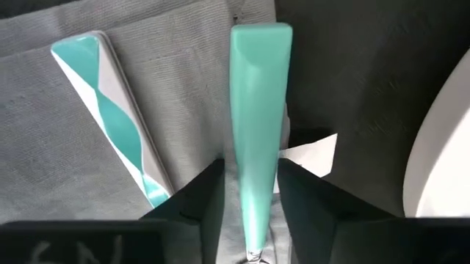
Input: If this photo were rotated 90 degrees clockwise, would the teal-and-white handle at (82, 52) end up above or below the teal utensil handle at (260, 41)?
(A) above (B) below
Output: (A)
Input: When the teal-and-white handle at (82, 52) is pulled away from the teal utensil handle at (260, 41), which side of the teal-and-white handle at (82, 52) goes last, right or left?
(A) left (B) right
Output: (B)
